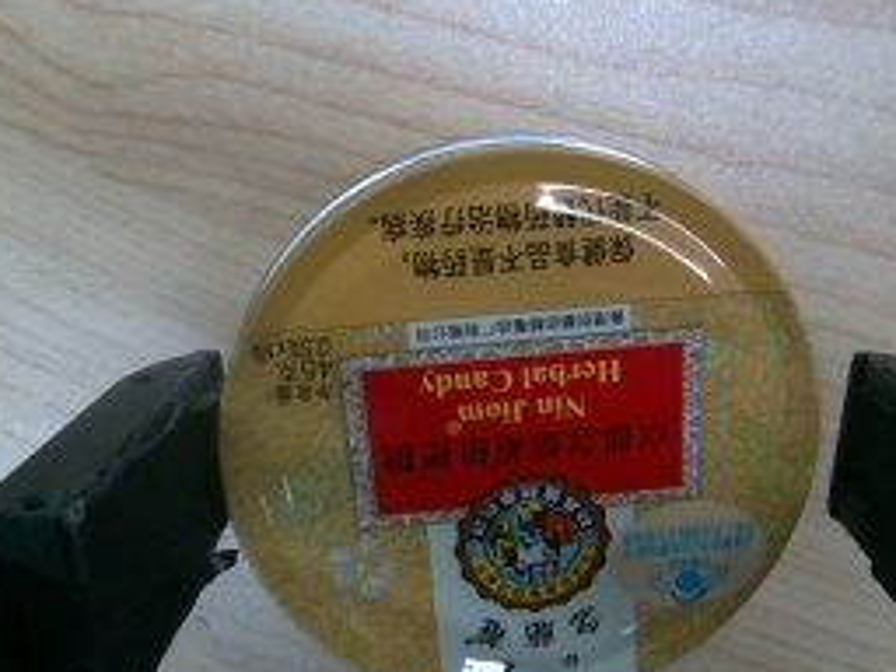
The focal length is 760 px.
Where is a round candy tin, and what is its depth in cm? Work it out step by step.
Location: (519, 400)
Edge pixels: (259, 294), (779, 554)
Size in pixels = sqrt((779 - 259)^2 + (554 - 294)^2) = 581 px
Actual size: about 6.0 cm
Depth = focal length * actual size / size in pixels = 760 * 6.0 / 581 = 7.8 cm
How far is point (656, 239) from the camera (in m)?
0.071
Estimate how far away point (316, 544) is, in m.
0.077
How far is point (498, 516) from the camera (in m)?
0.077
